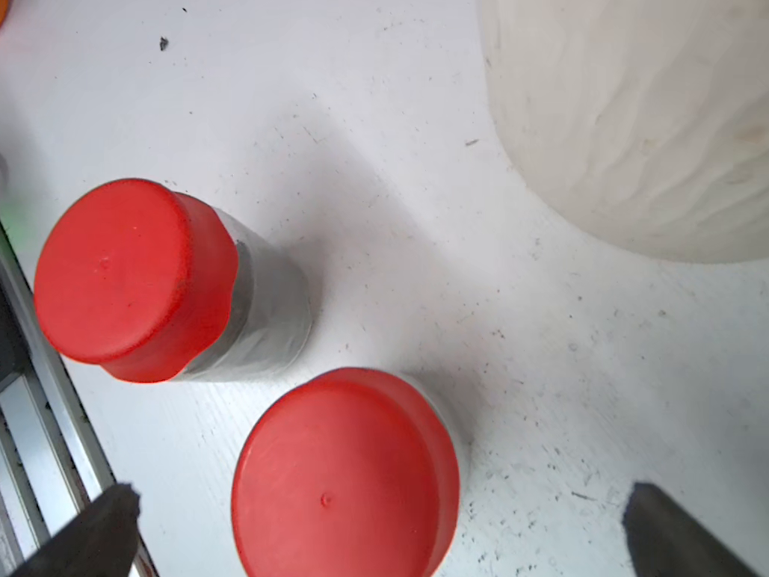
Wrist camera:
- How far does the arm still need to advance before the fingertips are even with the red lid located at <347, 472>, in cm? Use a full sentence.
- Only counting the approach direction, the red lid located at <347, 472> is forward of the fingertip plane by 4.0 centimeters.
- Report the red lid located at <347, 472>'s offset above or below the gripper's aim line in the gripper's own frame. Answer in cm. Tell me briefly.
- Move 4.1 centimeters down.
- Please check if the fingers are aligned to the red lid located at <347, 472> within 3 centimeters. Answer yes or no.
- no
